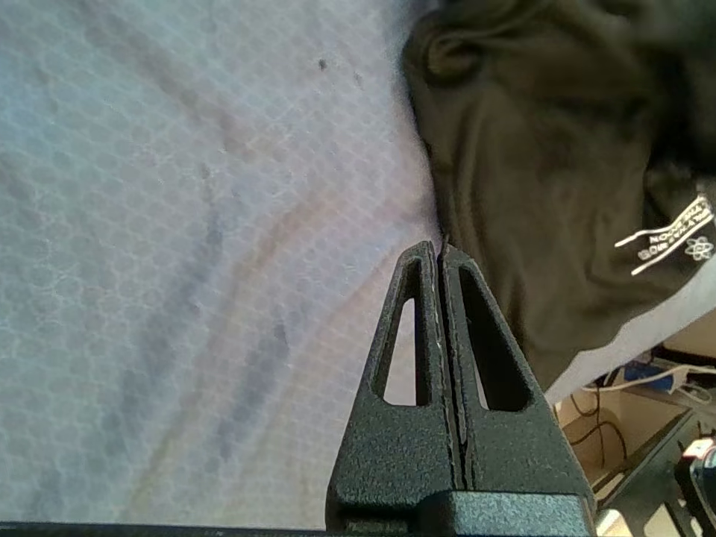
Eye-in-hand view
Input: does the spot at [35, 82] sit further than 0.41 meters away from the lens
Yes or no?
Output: No.
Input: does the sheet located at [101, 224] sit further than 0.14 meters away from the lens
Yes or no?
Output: Yes.
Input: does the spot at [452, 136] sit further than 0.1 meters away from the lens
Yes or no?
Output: Yes.
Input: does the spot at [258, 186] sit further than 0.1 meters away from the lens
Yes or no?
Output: Yes.
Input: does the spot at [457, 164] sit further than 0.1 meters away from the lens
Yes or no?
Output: Yes.
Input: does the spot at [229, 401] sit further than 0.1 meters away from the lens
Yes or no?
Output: Yes.
